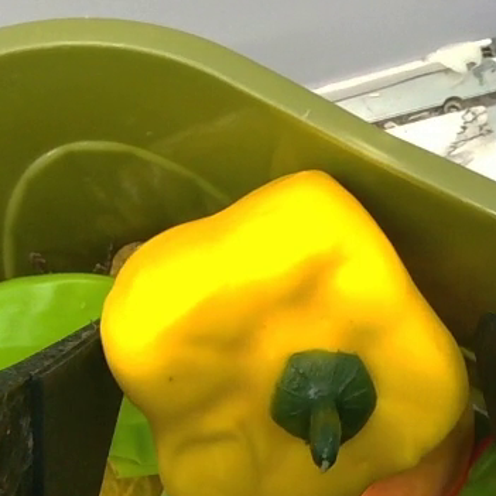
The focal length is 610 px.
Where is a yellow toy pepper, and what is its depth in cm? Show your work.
Pixel: (223, 288)
Edges: (152, 433), (410, 277)
Size in pixels = √((410 − 152)² + (433 − 277)²) = 301 px
Real size ≈ 5.8 cm
Distance = focal length × real size / size in pixels = 610 × 5.8 / 301 = 11.8 cm
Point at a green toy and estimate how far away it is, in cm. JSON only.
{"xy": [12, 317], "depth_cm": 16.8}
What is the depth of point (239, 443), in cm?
11.9
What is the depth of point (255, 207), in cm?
12.3
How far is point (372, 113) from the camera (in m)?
0.339
